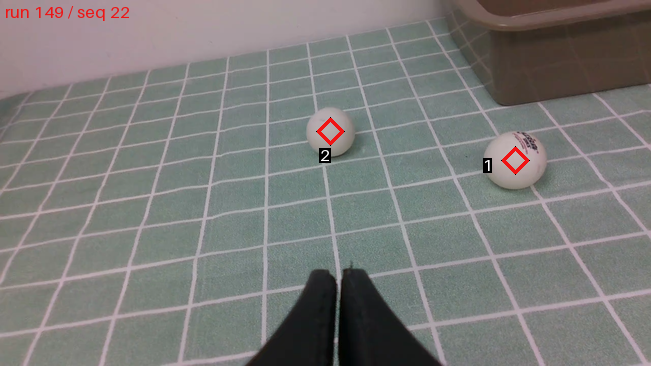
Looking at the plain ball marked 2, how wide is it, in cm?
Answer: About 4.0 cm.
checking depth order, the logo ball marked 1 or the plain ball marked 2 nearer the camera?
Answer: The logo ball.
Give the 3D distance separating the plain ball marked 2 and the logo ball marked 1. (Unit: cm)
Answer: About 13.8 cm.
